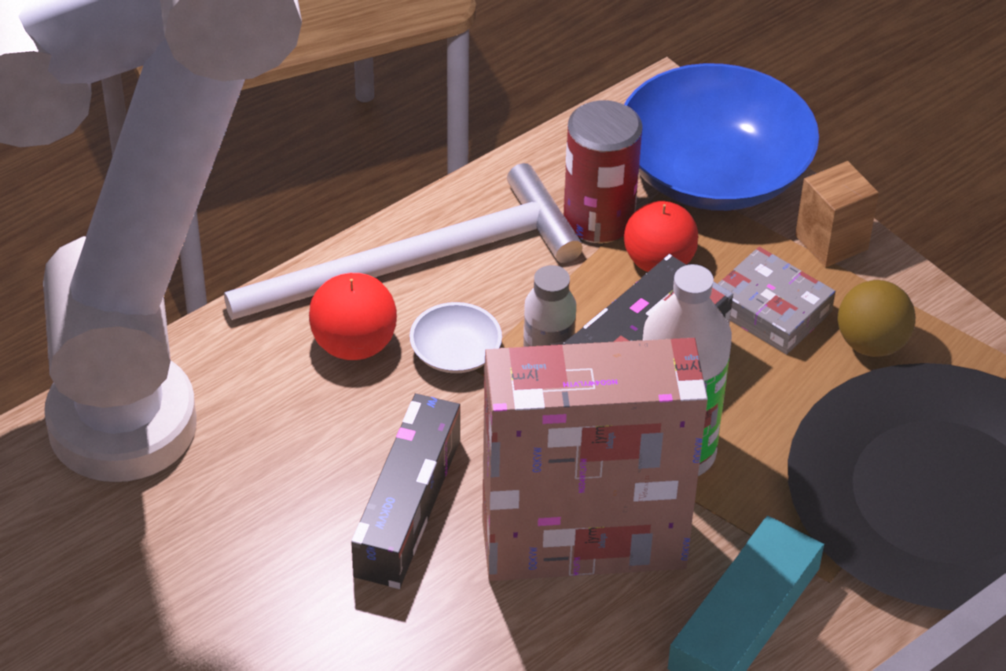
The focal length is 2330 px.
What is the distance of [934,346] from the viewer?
204.0cm

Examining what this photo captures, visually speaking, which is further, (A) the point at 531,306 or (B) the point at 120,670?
(A) the point at 531,306

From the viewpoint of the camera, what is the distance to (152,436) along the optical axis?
1913mm

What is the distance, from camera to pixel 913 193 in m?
3.407

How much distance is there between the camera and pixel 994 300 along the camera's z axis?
3.263 metres

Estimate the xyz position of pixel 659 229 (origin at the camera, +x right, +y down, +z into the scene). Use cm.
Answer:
(13.8, -9.4, 205.2)

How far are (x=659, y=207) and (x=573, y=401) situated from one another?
39.7cm

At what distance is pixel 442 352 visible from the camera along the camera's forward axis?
2.020 m

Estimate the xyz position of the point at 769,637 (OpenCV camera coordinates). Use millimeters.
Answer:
(209, 237, 1826)

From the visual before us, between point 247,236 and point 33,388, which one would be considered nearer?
point 33,388

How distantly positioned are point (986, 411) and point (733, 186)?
340 mm

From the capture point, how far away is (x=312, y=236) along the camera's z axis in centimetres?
332.7

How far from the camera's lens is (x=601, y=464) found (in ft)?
5.791

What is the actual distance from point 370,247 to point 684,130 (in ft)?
1.082

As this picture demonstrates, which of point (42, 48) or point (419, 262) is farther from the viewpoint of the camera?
point (419, 262)

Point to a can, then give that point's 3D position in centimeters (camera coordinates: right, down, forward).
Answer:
(602, 170), at (8.7, -14.6, 204.7)

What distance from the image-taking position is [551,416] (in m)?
1.718

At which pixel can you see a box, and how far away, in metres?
[776, 299], 2.037 metres

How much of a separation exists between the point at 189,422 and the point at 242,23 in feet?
1.455
